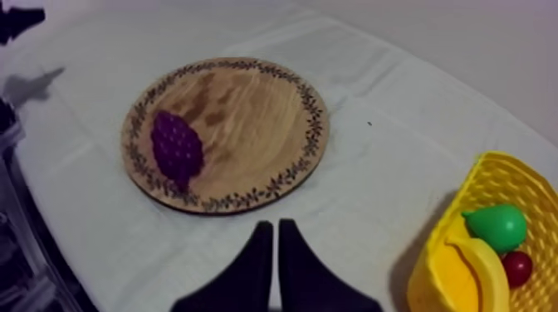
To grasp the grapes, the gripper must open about 6 centimeters.
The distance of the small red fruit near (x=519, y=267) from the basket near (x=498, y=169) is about 12 centimeters.
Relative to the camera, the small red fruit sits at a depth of 30 centimeters.
